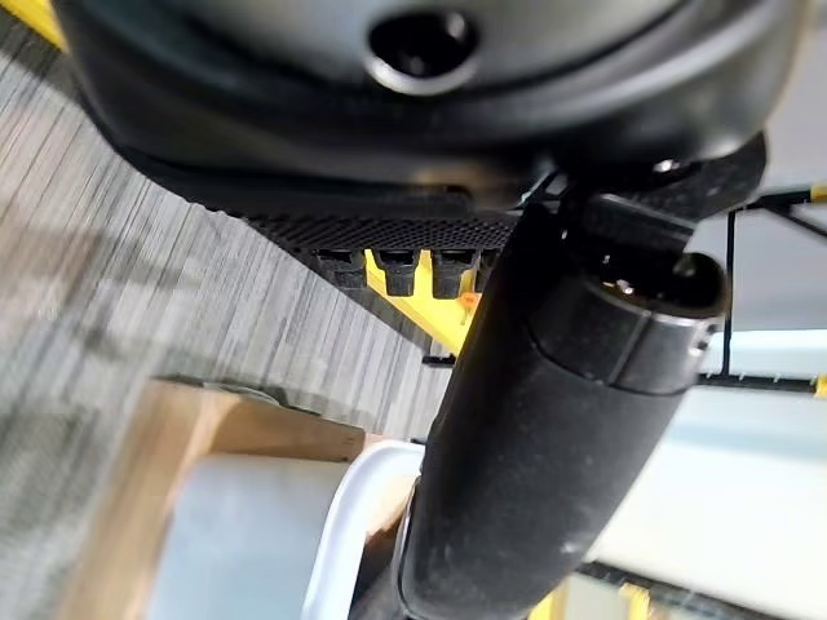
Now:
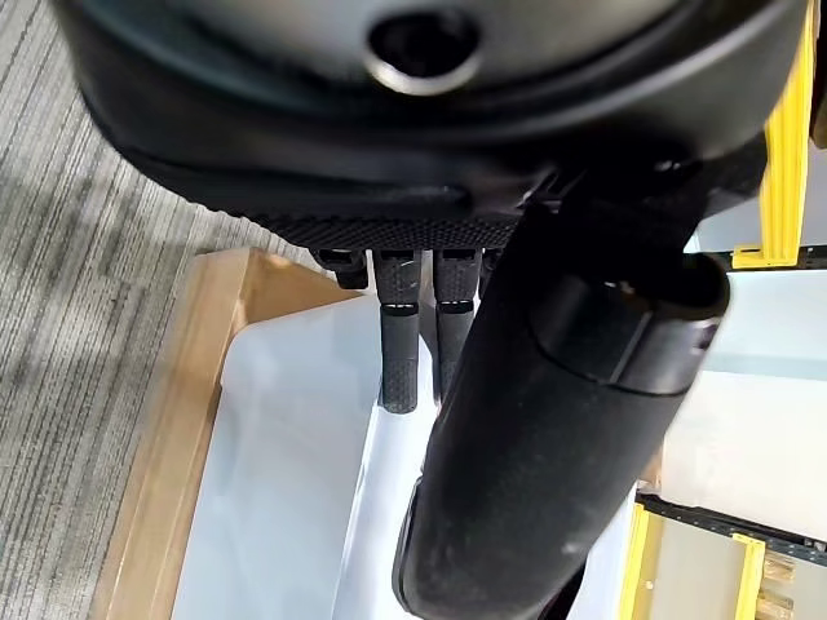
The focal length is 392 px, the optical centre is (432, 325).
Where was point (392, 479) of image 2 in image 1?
out of view
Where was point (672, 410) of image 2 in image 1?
on the gripper
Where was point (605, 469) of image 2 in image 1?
on the gripper
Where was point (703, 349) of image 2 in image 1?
on the gripper
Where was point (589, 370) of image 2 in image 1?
on the gripper
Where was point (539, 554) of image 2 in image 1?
on the gripper
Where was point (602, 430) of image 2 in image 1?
on the gripper
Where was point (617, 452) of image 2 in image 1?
on the gripper
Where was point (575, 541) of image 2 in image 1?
on the gripper
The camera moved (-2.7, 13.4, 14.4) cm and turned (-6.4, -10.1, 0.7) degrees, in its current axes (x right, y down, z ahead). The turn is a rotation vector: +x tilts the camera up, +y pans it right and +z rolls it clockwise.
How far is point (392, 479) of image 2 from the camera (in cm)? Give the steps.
Match in image 1: out of view, so can't triangulate
Depth ~ 19.7 cm
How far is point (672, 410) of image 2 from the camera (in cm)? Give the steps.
Match in image 1: it moves with the camera, so can't triangulate
Depth ~ 6.2 cm
